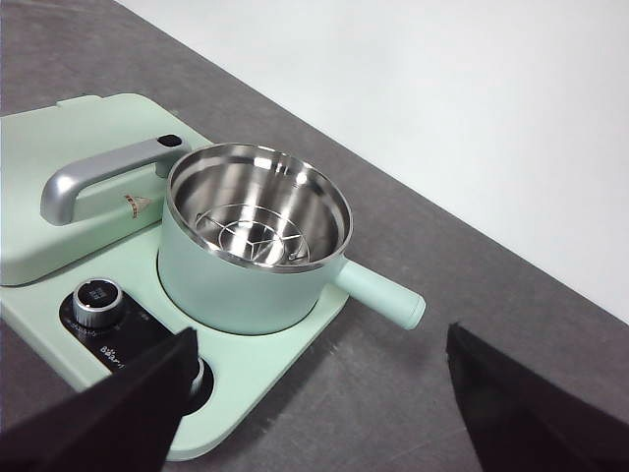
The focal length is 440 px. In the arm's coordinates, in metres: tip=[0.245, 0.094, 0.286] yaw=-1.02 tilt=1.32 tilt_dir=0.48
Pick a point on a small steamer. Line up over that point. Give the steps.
Small steamer: at (254, 246)
Where the gripper would land: below the picture
Error right in the picture: about -0.018 m
Error up in the picture: about 0.233 m
Picture right, in the arm's axes = (cos(yaw), sin(yaw)) = (cos(-1.02), sin(-1.02)) = (0.523, -0.852)
Picture up, in the arm's axes = (-sin(yaw), cos(yaw)) = (0.852, 0.523)
Move = error right * picture right + error up * picture up = -0.018 * (0.523, -0.852) + 0.233 * (0.852, 0.523) = (0.189, 0.137) m
Target = tip + move = (0.245, 0.094) + (0.189, 0.137) = (0.434, 0.231) m
Distance to move = sqrt(0.189^2 + 0.137^2) = 0.233 m
Lined up to begin with (within 0.02 m)? 0.233 >= 0.02, so no
